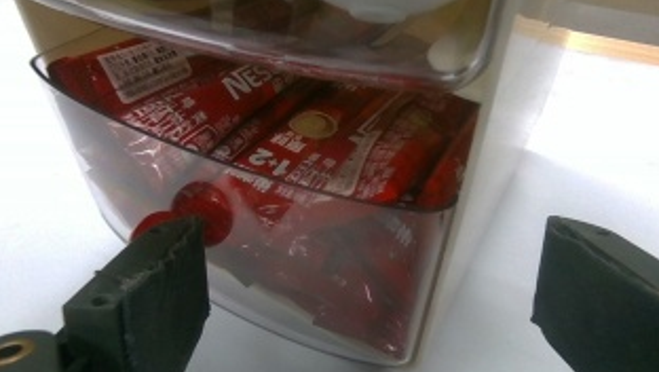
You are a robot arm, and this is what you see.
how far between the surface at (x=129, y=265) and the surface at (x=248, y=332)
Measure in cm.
8.9 cm
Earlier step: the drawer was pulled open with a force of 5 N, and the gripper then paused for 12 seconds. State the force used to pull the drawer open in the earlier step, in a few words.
5 N
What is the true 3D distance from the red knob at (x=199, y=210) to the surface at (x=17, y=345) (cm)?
4.3 cm
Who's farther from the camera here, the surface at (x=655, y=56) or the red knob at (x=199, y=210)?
The surface at (x=655, y=56)
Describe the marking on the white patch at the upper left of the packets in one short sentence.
It has a black barcode printed on it.
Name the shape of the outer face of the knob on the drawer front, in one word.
Round
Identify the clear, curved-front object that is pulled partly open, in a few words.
A transparent plastic drawer
